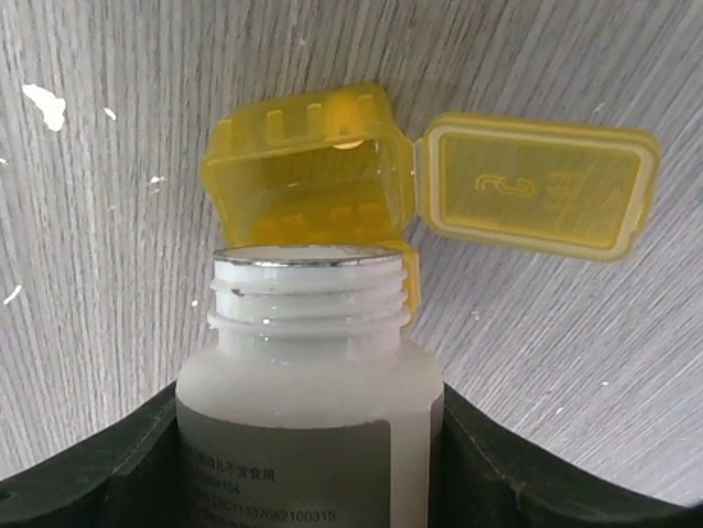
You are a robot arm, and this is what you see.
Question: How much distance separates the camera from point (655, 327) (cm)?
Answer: 20.1

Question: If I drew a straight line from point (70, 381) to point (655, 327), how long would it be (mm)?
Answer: 196

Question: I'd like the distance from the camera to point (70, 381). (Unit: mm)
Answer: 194

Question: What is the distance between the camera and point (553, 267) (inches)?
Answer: 6.9

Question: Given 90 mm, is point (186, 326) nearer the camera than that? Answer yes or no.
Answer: no

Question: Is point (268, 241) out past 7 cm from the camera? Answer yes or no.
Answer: yes

